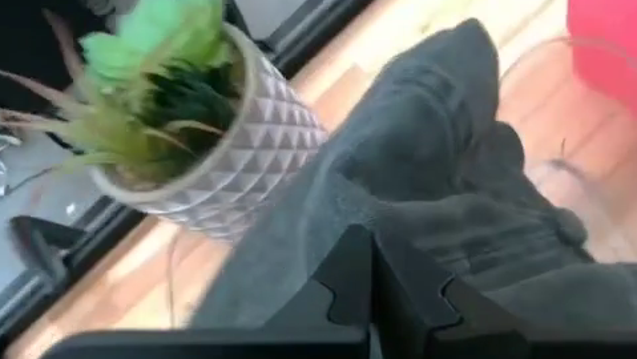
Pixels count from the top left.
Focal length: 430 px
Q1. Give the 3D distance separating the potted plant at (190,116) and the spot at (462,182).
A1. 14.5 cm

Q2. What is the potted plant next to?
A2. The potted plant is next to a dark grey piece of fabric.

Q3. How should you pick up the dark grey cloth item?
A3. Pinch a fold of the fabric between your fingers and lift it gently, keeping clear of the plant.

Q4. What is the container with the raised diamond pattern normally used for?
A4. Holding a plant

